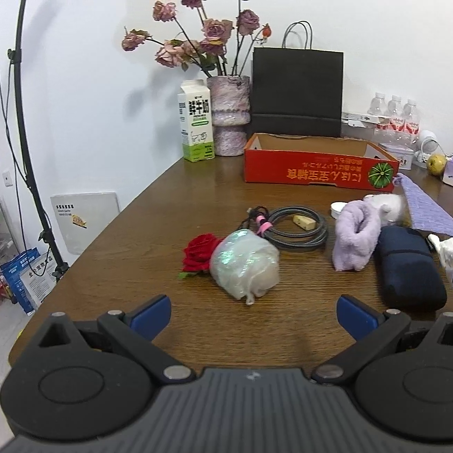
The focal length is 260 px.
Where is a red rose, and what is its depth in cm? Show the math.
Location: (199, 252)
Edge pixels: (190, 272), (208, 233)
Apparent span = √((208 − 190)² + (272 − 233)²) = 43 px
Actual span ≈ 4.7 cm
Distance = focal length × actual span ÷ apparent span = 260 × 4.7 ÷ 43 = 28.4 cm
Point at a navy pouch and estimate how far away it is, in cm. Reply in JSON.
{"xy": [409, 268], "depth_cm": 23.7}
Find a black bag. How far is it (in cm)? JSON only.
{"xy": [297, 91], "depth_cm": 62.5}
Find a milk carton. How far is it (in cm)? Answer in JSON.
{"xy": [196, 122], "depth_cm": 64.1}
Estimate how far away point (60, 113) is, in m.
0.762
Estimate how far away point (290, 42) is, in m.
0.639
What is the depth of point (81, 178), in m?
0.910
